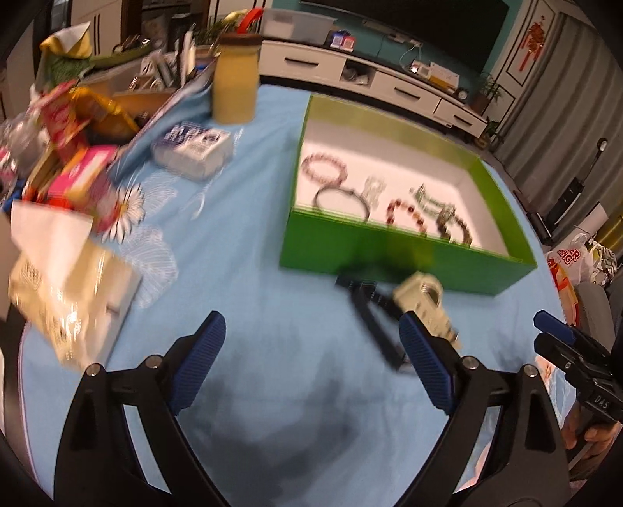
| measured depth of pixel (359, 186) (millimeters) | 278 |
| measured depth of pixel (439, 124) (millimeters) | 1705 |
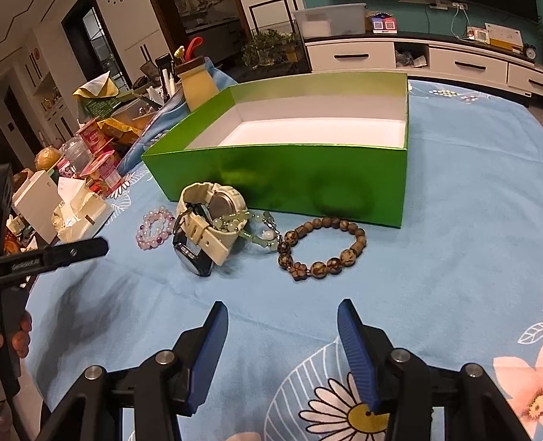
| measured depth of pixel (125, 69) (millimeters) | 2386 |
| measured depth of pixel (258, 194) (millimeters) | 238 |
